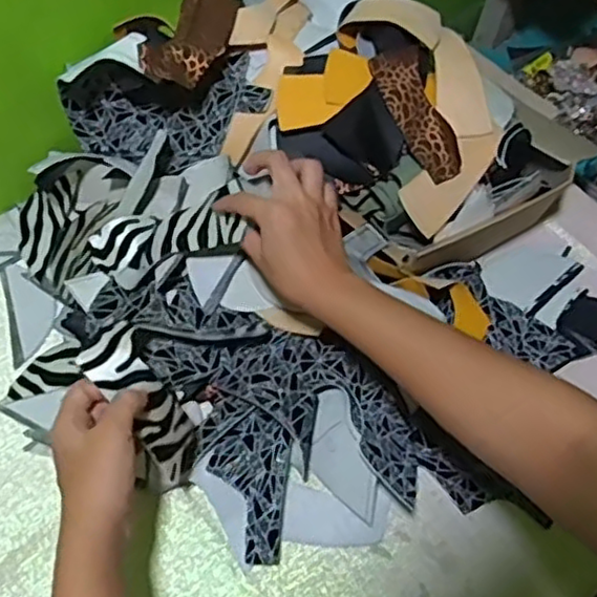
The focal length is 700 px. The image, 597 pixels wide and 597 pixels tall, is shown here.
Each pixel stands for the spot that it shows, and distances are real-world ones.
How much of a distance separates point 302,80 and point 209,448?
0.317 meters

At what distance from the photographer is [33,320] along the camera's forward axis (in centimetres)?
66.0

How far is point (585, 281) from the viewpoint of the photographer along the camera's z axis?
709 millimetres

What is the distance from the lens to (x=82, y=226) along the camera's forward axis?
2.229 ft

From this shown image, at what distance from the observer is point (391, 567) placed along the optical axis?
591 millimetres

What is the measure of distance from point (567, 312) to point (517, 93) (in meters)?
0.289

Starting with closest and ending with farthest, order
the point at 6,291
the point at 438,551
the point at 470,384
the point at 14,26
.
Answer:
the point at 470,384 → the point at 14,26 → the point at 438,551 → the point at 6,291

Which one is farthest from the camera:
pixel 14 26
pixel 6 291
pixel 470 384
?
pixel 6 291

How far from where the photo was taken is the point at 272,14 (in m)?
0.627

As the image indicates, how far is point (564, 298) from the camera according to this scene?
2.265ft

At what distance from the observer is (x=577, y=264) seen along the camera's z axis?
704mm

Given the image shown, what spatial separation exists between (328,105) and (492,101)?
172 mm

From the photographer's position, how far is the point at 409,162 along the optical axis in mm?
584

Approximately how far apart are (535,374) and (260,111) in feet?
1.058

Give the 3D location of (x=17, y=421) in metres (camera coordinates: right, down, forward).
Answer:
(-0.240, 0.103, 0.618)

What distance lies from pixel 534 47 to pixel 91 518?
930mm

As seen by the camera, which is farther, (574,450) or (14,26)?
(14,26)

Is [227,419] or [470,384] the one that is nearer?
[470,384]

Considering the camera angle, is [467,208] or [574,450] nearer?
[574,450]

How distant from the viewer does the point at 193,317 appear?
0.619m

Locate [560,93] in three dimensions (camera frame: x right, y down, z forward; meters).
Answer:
(0.355, -0.278, 0.912)

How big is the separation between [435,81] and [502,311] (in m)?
0.228

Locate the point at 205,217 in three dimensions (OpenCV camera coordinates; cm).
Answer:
(-7.9, -7.0, 59.3)
